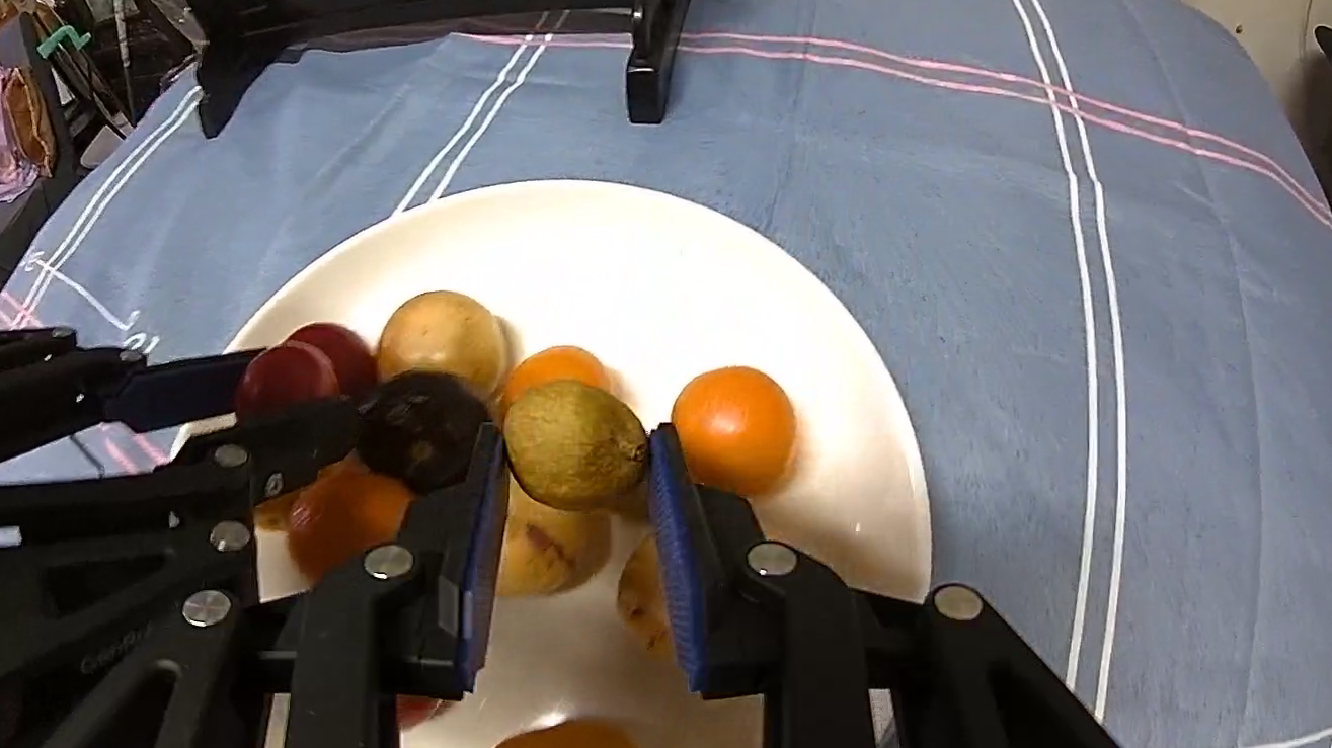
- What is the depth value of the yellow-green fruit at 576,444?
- That's 11 centimeters.
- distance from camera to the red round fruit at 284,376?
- Approximately 15 centimeters.
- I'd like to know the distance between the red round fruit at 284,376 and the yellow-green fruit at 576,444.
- The distance is about 9 centimeters.
